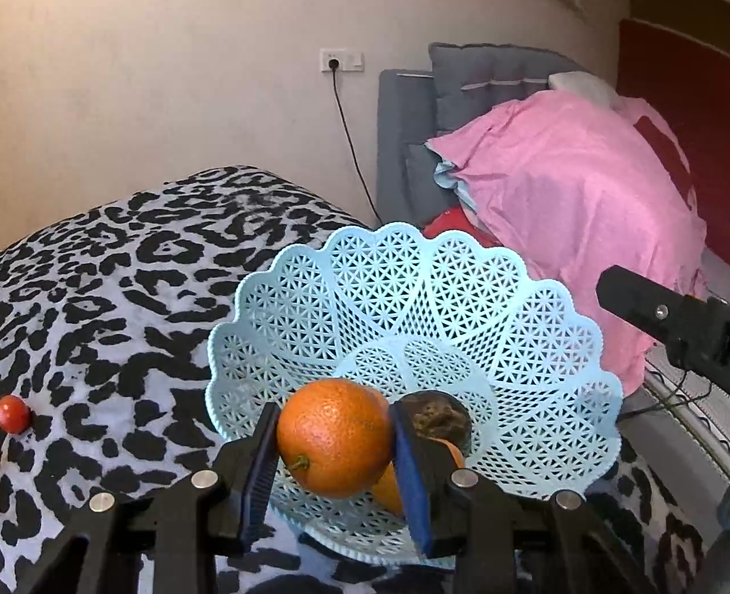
depth gap point 302,70 vs the leopard-print cloth at 109,299 - 79.2 cm
the light blue lattice basket at 511,344 range from camera - 22.3 cm
3D distance between point 288,112 and the leopard-print cloth at 109,299 - 106.8 cm
nearer of the dark brown fruit at 439,419 and point 149,62 - the dark brown fruit at 439,419
